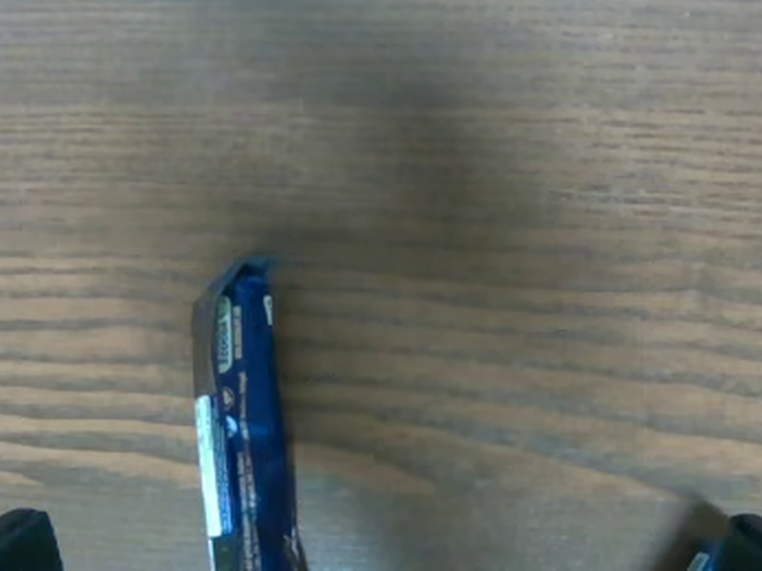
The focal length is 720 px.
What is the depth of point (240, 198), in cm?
26.4
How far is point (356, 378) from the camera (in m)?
0.246
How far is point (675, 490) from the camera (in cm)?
23.3
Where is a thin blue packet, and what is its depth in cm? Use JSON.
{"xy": [244, 455], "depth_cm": 21.3}
